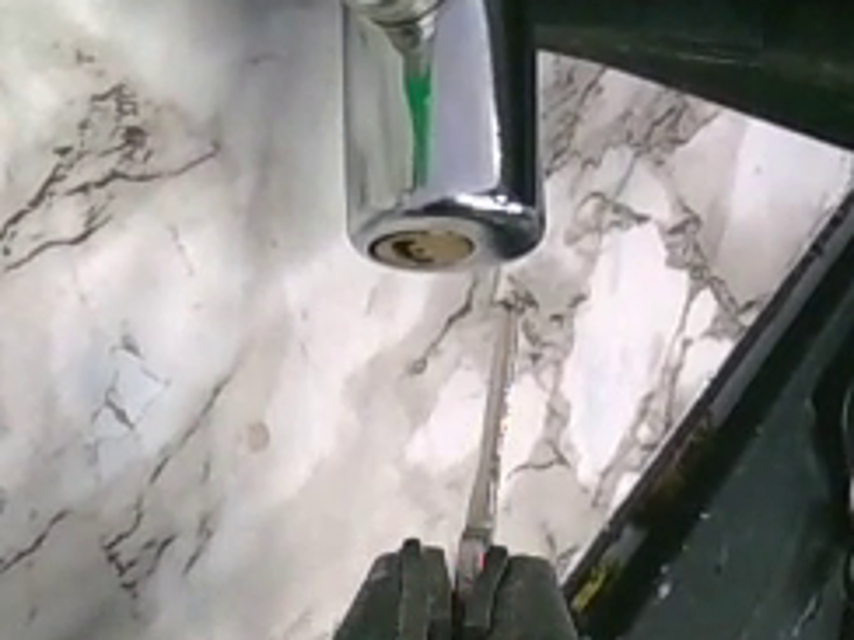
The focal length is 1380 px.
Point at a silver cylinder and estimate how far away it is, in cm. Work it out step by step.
Position in the image: (439, 64)
Edge pixels: (345, 92), (534, 84)
Size in pixels = √((534 − 345)² + (92 − 84)²) = 189 px
Real size ≈ 2.0 cm
Distance = focal length × real size ÷ size in pixels = 1380 × 2.0 ÷ 189 = 14.6 cm
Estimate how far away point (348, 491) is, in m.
0.19
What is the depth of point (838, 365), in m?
0.39
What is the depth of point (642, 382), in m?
0.28
